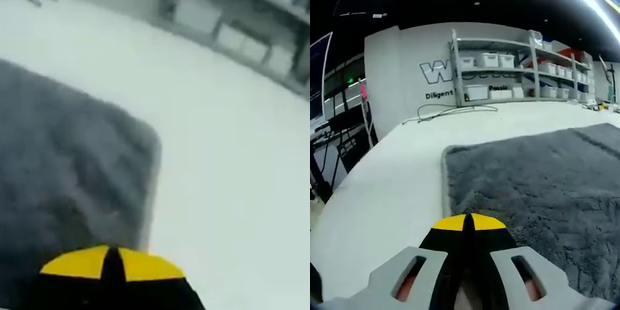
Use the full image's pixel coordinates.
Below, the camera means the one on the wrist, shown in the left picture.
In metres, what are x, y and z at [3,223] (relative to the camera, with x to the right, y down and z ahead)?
(-0.069, 0.034, 0.107)

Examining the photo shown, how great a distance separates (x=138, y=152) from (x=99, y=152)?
34 millimetres

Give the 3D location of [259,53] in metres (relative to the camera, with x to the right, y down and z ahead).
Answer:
(0.992, -0.887, 2.165)

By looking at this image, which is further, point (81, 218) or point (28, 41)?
point (28, 41)

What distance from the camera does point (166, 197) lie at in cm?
18.3

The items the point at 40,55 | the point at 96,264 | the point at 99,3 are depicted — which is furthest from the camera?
the point at 99,3

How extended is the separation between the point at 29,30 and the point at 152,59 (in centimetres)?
23.5

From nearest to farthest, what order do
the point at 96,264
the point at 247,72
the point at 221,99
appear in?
the point at 96,264
the point at 221,99
the point at 247,72

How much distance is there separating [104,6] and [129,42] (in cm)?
230.9

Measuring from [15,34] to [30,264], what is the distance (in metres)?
0.37

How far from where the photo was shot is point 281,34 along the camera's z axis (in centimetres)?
232.0

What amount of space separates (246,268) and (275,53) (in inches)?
97.13

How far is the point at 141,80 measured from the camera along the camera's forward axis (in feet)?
1.16

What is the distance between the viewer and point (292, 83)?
2.06 metres

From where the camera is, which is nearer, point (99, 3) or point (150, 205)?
point (150, 205)

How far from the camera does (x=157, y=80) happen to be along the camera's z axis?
0.38 metres

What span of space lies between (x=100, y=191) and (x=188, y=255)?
0.07 m

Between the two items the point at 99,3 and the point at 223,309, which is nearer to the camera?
the point at 223,309

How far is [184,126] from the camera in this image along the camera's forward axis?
28.8 cm

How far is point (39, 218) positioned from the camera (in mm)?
119

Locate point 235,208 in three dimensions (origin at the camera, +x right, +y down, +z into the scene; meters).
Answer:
(0.066, 0.043, 0.205)

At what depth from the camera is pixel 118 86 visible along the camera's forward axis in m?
0.30

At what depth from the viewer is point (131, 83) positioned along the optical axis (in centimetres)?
33.3
